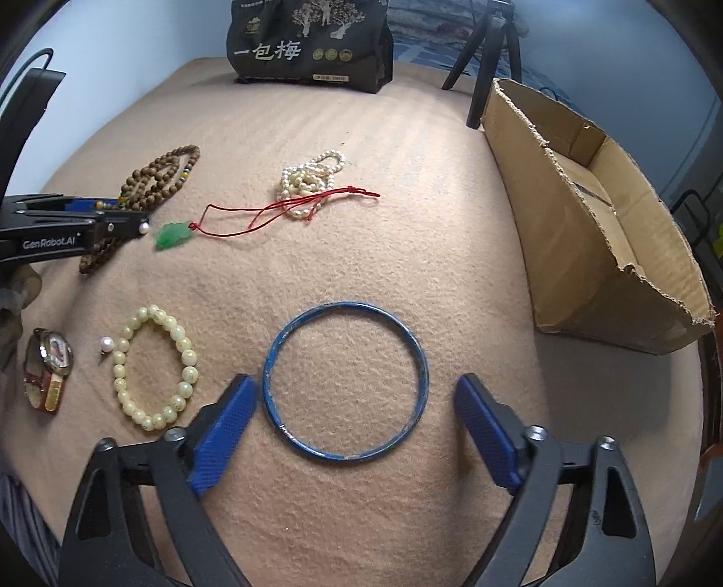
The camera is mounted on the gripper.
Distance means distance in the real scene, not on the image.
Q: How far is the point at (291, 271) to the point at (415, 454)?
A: 4.0 inches.
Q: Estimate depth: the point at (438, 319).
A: 5.0 inches.
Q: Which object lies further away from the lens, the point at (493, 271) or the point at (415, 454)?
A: The point at (493, 271).
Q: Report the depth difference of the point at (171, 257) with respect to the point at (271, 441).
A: 1.6 inches.
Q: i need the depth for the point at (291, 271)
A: 5.4 inches.
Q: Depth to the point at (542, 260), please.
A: 4.8 inches.
